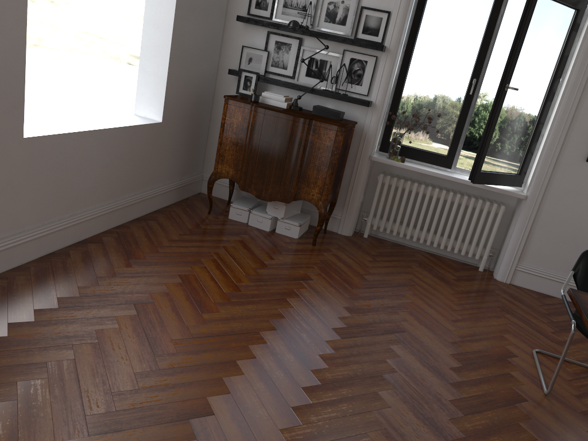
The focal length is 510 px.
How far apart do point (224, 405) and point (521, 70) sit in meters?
3.81

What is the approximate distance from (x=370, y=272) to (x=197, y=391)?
2398mm

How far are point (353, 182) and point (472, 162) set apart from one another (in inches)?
142

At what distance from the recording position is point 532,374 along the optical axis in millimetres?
3504

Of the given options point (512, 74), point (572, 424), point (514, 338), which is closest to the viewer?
point (572, 424)

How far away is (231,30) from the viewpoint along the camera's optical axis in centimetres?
532

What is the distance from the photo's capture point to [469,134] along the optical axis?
802 cm

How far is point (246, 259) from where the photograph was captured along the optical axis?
4.35 meters

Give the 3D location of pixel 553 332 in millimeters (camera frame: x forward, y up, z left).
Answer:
(4227, -840, -2158)

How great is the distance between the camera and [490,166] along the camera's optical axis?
4787 millimetres

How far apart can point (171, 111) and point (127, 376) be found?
291 cm

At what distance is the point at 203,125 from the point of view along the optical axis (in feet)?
18.2

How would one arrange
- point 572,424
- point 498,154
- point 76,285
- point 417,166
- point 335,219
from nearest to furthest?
point 572,424, point 76,285, point 498,154, point 417,166, point 335,219

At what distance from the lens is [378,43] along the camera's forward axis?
4.90 meters

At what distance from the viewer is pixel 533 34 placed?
4396 millimetres

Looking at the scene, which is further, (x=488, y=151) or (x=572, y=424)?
(x=488, y=151)

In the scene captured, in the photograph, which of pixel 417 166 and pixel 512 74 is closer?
pixel 512 74

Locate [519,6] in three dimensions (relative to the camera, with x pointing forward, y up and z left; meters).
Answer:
(7.37, 3.27, -3.27)

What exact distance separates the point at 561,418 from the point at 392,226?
9.16 feet

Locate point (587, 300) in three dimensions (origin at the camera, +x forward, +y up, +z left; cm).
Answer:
(288, -39, -166)

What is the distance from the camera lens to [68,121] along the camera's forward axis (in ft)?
12.8

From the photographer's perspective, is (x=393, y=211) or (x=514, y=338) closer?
(x=514, y=338)

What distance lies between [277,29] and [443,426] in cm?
397
